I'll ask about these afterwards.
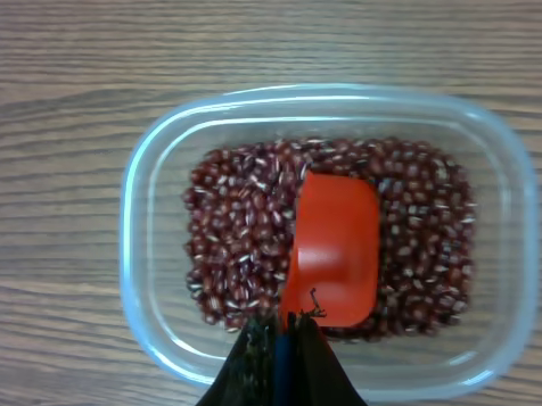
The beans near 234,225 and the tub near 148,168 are 4.6 centimeters apart.
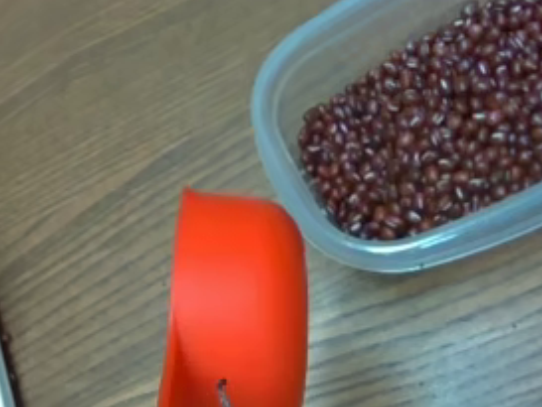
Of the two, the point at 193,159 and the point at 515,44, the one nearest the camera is the point at 515,44.
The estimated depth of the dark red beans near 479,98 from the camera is 28.1 centimeters.
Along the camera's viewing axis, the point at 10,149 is 39.9 centimeters out.
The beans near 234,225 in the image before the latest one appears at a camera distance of 17.1 centimeters.
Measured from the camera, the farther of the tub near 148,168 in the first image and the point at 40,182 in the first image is the point at 40,182 in the first image.
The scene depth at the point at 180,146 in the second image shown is 36.7 centimeters.
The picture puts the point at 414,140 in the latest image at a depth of 28.5 centimeters.
